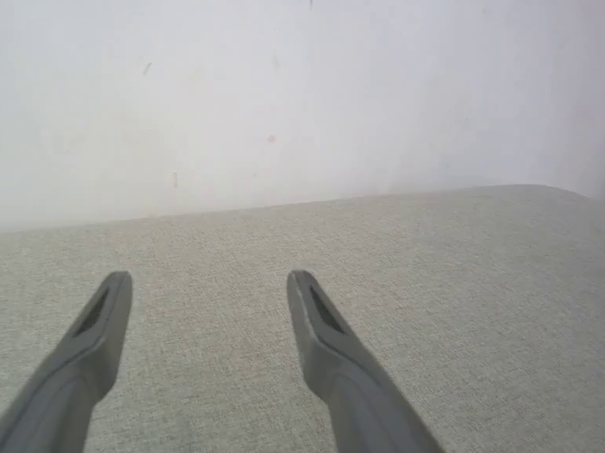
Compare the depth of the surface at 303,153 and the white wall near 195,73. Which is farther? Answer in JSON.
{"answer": "surface at 303,153"}
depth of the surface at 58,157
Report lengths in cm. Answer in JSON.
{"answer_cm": 38.7}
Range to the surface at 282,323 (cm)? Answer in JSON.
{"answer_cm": 23.7}
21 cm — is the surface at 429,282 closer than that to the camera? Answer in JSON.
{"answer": false}
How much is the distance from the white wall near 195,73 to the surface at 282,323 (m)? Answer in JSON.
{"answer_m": 0.309}
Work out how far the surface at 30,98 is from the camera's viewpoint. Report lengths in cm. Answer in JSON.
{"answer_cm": 34.9}
